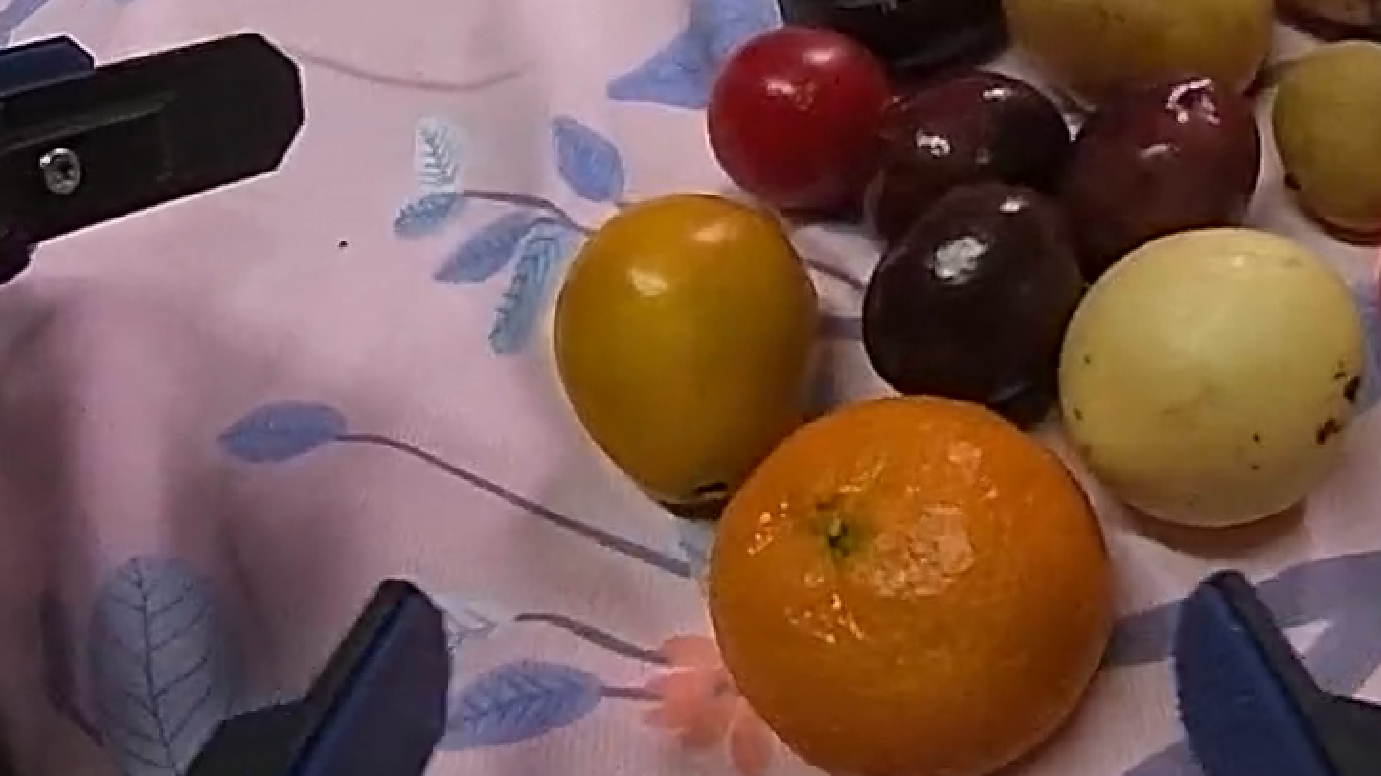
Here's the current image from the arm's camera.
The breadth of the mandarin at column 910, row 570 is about 4.5 centimeters.
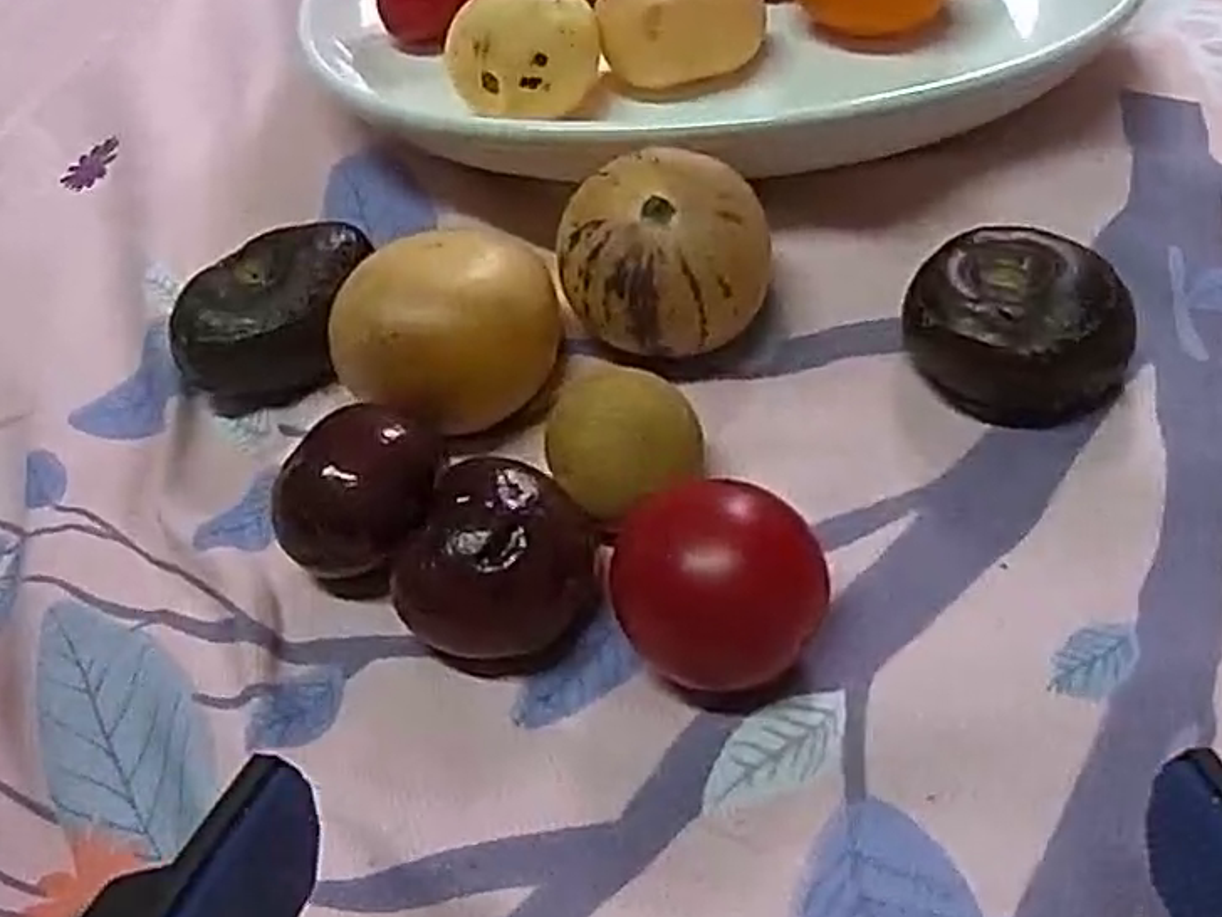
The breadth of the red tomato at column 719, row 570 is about 3.1 centimeters.
